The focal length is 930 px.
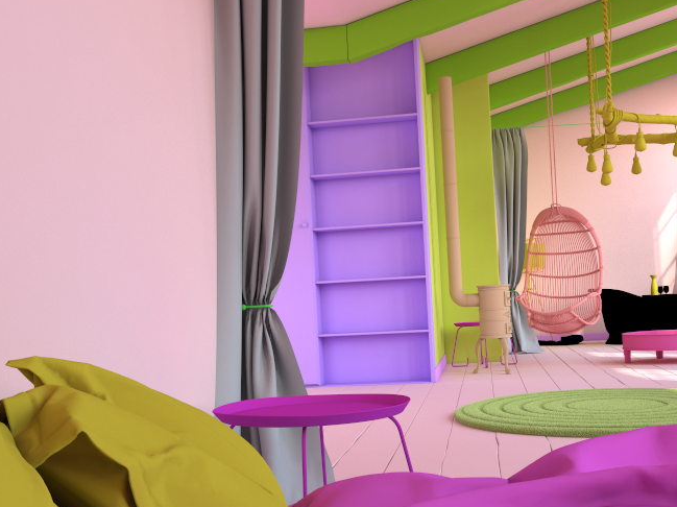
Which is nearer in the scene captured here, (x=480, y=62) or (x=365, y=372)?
(x=365, y=372)

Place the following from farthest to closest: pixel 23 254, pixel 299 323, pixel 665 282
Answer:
pixel 665 282 > pixel 299 323 > pixel 23 254

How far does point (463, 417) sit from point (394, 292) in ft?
9.86

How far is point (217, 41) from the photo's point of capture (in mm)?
3640

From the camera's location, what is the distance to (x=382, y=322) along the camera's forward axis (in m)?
8.30

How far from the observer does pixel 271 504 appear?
1251mm

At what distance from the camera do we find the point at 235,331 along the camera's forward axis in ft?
11.3

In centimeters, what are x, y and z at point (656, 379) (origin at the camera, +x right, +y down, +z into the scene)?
(254, 101, 738)

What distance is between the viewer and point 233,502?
1196 millimetres

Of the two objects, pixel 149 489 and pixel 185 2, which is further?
pixel 185 2

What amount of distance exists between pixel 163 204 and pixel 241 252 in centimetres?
66

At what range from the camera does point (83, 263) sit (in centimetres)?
231

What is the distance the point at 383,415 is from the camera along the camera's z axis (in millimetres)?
2578

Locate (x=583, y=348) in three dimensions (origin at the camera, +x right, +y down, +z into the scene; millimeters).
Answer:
(3024, 1180, 11406)

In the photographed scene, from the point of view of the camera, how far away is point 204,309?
3.29 metres

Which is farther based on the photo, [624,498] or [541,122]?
[541,122]

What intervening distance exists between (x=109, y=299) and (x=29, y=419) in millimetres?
1357

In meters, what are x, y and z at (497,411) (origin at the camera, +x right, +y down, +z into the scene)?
(0.94, 0.94, 5.45)

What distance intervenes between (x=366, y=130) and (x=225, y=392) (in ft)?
17.5

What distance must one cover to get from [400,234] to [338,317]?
0.94 metres

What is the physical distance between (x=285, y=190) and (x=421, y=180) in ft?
14.8

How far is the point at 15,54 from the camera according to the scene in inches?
80.2

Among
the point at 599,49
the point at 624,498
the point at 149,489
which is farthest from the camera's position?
the point at 599,49
